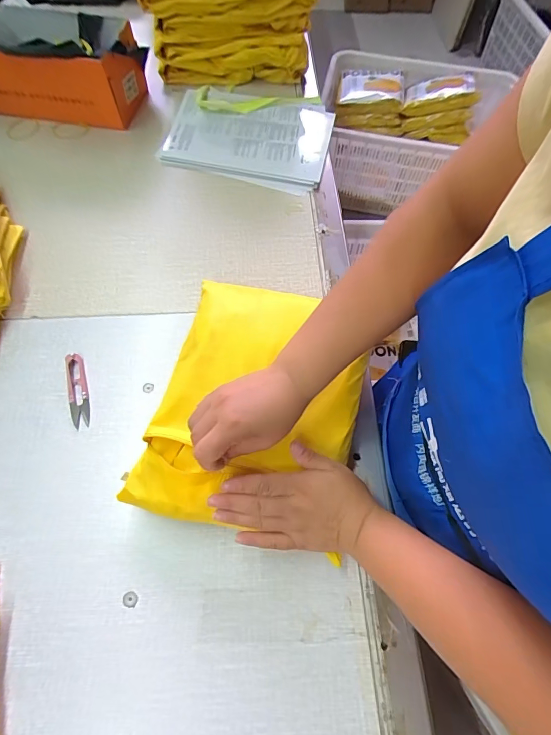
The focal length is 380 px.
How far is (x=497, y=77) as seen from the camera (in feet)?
6.167

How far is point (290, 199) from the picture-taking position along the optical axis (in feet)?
2.164

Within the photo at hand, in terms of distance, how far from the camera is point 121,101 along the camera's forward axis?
67.6 centimetres

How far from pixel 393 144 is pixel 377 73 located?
59.9 centimetres

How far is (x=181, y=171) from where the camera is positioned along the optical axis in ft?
2.216

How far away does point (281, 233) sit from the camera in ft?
2.047

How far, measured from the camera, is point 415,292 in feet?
1.136

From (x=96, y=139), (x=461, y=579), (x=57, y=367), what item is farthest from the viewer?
(x=96, y=139)

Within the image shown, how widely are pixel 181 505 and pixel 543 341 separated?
1.121ft

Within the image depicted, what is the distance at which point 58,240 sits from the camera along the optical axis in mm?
596

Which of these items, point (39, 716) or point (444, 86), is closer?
point (39, 716)

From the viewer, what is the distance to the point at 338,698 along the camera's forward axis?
363 millimetres

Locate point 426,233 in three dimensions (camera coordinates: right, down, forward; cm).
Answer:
(13.1, -11.6, 32.7)

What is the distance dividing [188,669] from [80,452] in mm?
262

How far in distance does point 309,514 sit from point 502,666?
6.71 inches

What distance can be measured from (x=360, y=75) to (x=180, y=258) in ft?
6.197

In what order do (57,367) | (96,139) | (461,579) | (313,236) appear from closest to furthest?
(461,579)
(57,367)
(313,236)
(96,139)

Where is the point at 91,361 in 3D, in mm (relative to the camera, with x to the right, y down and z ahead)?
(-249, -8, 511)

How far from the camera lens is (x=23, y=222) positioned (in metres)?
0.605

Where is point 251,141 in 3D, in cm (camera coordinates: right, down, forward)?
(-4.5, -42.2, 70.6)

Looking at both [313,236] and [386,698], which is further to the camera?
[313,236]

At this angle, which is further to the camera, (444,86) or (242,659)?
(444,86)

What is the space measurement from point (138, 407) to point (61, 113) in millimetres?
605
